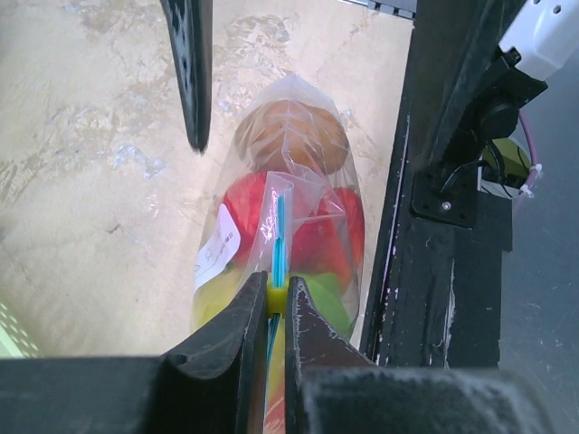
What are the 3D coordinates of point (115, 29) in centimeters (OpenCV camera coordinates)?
(-22.4, -24.1, 50.4)

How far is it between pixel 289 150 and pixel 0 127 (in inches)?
13.84

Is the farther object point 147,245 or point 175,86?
point 175,86

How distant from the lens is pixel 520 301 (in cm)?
37.6

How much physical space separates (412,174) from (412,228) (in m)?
0.07

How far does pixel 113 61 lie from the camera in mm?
479

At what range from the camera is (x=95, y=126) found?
434 mm

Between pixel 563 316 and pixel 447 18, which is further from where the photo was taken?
pixel 563 316

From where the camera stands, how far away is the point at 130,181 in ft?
1.33

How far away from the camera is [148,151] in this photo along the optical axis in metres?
0.43

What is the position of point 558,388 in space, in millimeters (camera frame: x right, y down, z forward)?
(243, 155, 342)

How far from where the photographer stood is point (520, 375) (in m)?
0.34

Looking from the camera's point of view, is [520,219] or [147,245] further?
[520,219]

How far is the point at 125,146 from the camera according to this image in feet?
1.40

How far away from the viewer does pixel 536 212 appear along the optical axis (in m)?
0.42

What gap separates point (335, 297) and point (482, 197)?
0.852ft

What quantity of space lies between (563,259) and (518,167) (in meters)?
0.11
